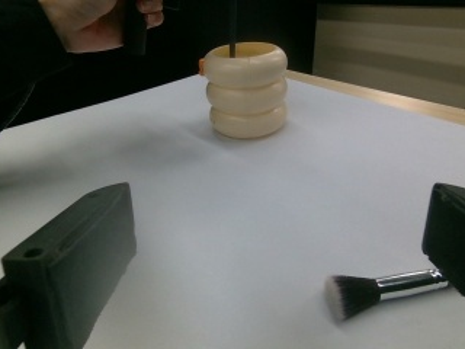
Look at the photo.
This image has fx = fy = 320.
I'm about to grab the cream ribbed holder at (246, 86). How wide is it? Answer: 95 mm.
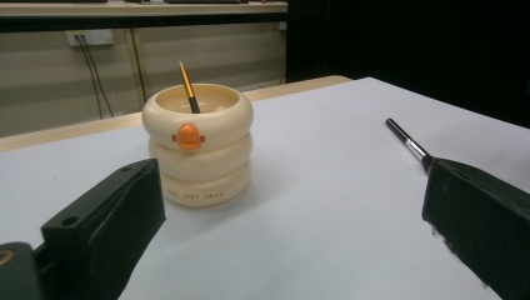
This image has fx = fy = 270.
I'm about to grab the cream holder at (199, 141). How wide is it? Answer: 95 mm.
